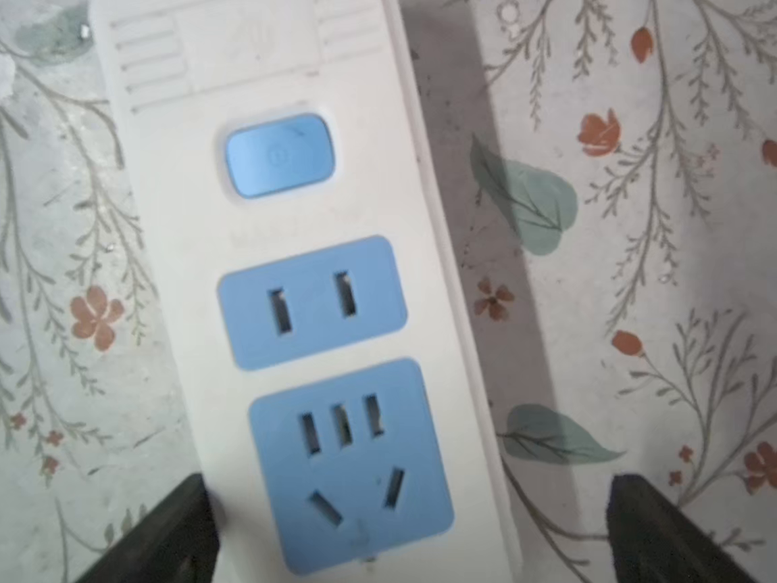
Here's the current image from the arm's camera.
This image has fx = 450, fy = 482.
### Would the blue switch remain out ahead of the end effector after it moves 0.04 m forward?
No

### Straight-line distance, gripper fingertips to the power strip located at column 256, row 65, in meters?
0.088 m

### Looking at the wrist camera feed, what's the up/down separation between the blue switch and the gripper's pointing line, in meters?
0.064 m up

### In which lateral direction, left or right, does the blue switch sit relative to the gripper?
Left

